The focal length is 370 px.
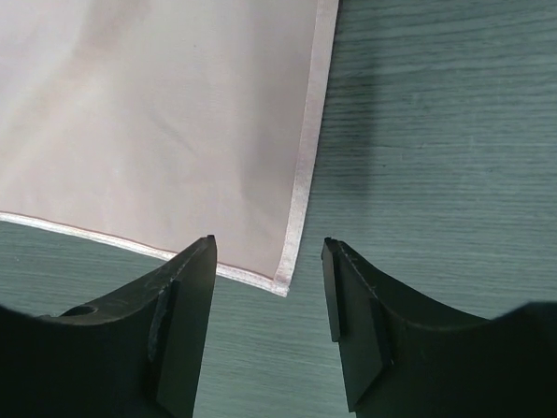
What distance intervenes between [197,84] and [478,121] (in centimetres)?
12.3

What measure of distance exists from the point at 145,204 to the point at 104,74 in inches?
2.80

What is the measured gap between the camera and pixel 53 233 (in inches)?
9.33

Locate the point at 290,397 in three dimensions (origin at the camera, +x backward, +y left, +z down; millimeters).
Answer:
(-247, -8, 127)

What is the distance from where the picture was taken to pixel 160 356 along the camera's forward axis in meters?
0.081

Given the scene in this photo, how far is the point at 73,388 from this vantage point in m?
0.053

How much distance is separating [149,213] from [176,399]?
0.134 meters

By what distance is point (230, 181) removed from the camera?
0.188m

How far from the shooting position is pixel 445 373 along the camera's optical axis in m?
0.053

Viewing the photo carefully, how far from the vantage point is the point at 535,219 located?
0.157m

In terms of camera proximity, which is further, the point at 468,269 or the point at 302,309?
the point at 302,309

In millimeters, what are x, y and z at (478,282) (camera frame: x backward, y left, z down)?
(-177, -97, 36)

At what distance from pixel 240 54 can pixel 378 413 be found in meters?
0.143

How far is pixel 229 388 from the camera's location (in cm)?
25.9

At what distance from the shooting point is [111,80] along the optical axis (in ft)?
0.591

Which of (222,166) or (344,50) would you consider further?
(222,166)

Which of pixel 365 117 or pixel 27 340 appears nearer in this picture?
pixel 27 340

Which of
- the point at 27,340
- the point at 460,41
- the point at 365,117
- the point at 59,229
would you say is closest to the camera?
the point at 27,340

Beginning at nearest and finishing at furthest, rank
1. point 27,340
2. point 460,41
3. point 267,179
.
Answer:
point 27,340
point 460,41
point 267,179

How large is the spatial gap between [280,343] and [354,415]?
12.9 cm

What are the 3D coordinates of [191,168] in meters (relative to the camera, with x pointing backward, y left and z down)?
(-0.190, 0.046, -0.021)

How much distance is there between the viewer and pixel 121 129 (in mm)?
190

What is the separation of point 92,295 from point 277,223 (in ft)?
0.503
